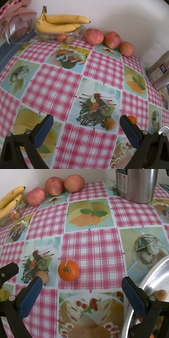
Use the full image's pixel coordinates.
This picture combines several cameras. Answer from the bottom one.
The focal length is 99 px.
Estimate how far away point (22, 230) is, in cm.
27.7
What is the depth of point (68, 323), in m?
0.138
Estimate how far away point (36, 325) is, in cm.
14.2
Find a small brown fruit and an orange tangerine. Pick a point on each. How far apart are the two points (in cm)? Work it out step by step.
Small brown fruit: pixel (43, 276), depth ≈ 17.0 cm
Orange tangerine: pixel (68, 270), depth ≈ 15.3 cm
Offset in the image plane ≈ 5.3 cm
Depth offset = 17.0 − 15.3 = 1.7 cm
Distance = √(offset in the image plane² + depth offset²) = √(5.3² + 1.7²) = 5.6 cm
